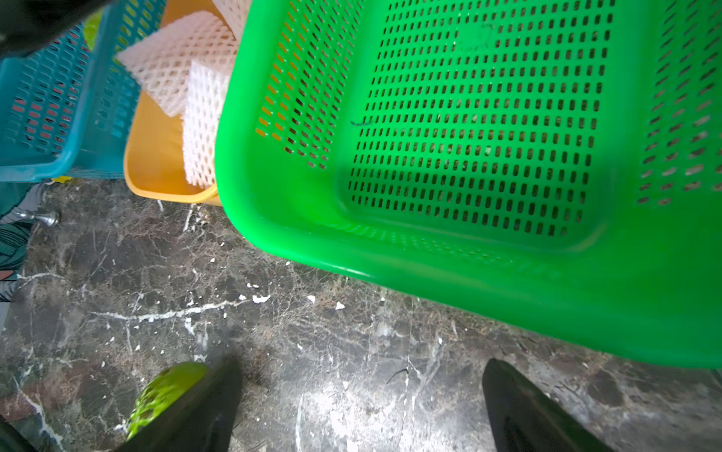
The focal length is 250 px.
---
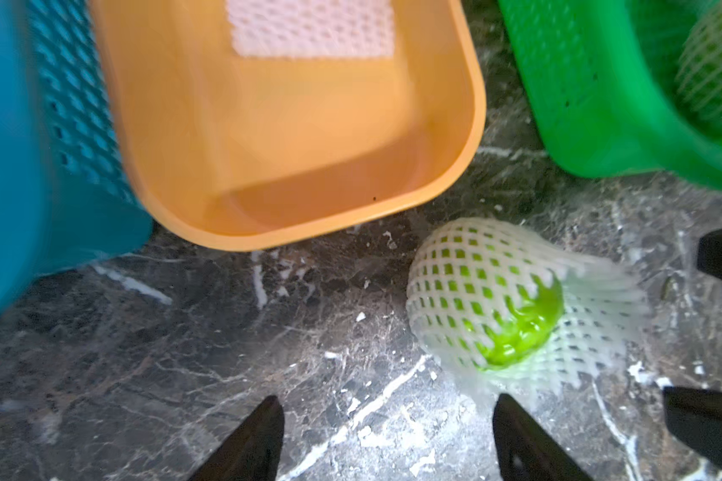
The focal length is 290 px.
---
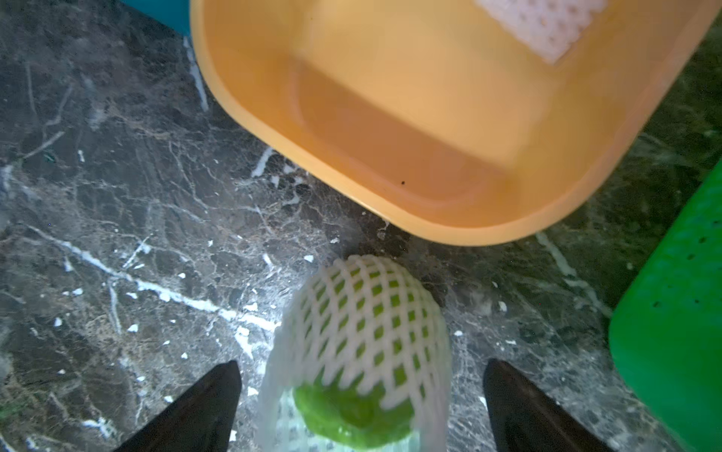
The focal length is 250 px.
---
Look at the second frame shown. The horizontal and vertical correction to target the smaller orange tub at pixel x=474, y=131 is 4 centimeters right and 7 centimeters up.
